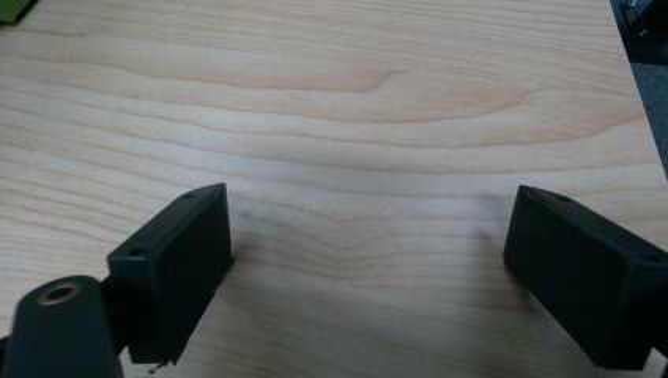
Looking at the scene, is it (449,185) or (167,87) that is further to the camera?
(167,87)

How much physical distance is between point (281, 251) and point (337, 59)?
3.24 inches

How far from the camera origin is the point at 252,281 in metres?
0.098

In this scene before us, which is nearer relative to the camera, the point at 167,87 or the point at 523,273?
the point at 523,273

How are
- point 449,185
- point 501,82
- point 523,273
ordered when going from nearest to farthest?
point 523,273 → point 449,185 → point 501,82

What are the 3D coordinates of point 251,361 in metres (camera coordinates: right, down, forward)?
(-0.021, 0.045, 0.088)

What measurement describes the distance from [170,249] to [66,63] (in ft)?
0.416

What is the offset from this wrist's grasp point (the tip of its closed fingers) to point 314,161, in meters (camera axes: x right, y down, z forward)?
(-0.015, -0.016, 0.004)

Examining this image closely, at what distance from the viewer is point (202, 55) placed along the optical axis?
0.462 ft

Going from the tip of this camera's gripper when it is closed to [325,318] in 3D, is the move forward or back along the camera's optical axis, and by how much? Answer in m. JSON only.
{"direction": "back", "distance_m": 0.019}

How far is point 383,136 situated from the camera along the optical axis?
12.1 centimetres

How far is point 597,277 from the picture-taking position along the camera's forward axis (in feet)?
0.206

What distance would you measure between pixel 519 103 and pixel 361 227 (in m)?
0.079

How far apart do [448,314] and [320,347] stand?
36 mm

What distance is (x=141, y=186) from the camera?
0.369ft

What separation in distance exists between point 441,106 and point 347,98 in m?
0.035

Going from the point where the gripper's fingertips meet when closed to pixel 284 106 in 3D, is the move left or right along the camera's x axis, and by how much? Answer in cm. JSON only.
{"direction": "left", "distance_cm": 2.7}

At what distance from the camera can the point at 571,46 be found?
0.465 ft

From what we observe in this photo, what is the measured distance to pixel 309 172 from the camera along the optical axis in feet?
0.376

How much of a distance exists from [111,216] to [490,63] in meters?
0.149

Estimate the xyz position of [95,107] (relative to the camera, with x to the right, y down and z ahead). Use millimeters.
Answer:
(-90, -30, 128)

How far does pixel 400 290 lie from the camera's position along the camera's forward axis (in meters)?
0.097

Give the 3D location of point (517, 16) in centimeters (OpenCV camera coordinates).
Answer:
(8.2, -7.6, 15.1)

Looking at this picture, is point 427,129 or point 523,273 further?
point 427,129

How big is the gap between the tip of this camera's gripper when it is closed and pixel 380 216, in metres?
0.008

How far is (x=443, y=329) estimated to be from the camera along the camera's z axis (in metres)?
0.092

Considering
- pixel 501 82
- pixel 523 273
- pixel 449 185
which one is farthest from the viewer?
pixel 501 82
